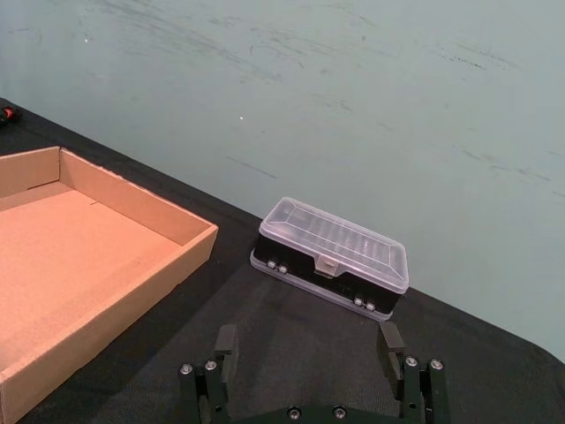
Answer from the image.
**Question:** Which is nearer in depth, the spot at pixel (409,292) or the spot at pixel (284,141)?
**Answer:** the spot at pixel (409,292)

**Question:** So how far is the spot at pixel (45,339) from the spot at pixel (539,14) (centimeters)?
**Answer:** 67.7 centimeters

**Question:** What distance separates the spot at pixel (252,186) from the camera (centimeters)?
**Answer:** 73.3 centimeters

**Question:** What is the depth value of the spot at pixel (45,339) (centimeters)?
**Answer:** 22.1 centimeters

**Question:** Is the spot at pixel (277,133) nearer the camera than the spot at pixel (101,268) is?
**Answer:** nope

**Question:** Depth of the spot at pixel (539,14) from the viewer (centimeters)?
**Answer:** 48.2 centimeters

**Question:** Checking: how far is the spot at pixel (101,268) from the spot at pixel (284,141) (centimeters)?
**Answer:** 45.5 centimeters

